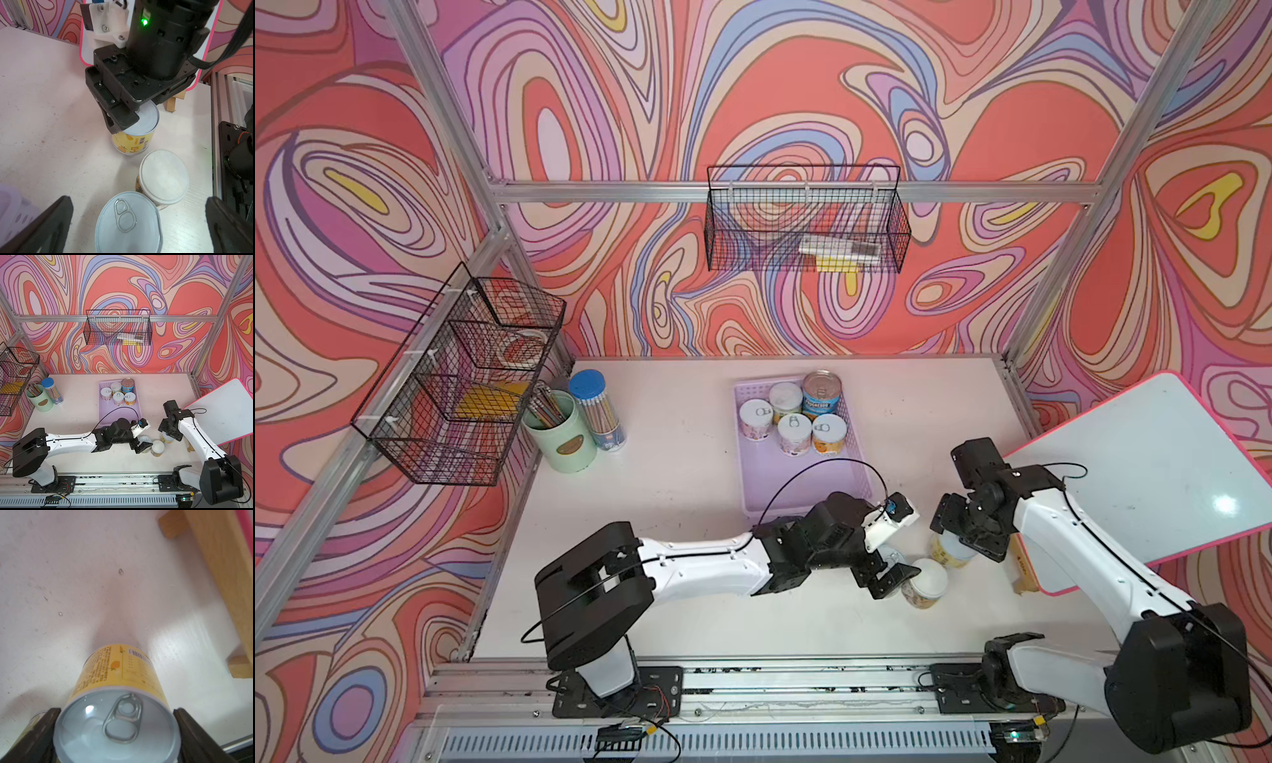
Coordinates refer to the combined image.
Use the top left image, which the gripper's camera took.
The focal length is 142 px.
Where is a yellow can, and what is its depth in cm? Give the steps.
Position in the image: (134, 142)
Endpoints: (119, 150), (159, 112)
Span in the image = sqrt((159 - 119)^2 + (150 - 112)^2) = 55 px
Actual span ≈ 8.6 cm
Distance = focal length * actual span / span in the image = 142 * 8.6 / 55 = 22.2 cm
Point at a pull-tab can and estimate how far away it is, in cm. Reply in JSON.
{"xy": [128, 225], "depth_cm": 15.7}
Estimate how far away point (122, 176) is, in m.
0.243
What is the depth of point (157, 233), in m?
0.157
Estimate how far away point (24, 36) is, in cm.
45.3
